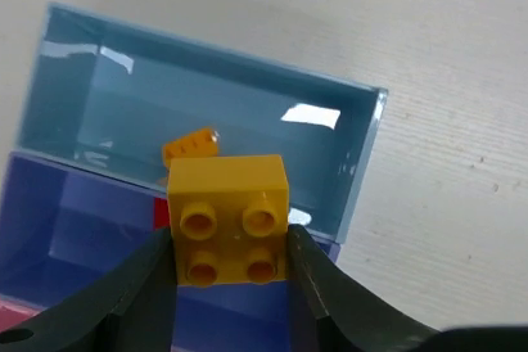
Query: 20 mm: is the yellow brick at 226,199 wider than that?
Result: yes
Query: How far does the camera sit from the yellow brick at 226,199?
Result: about 133 mm
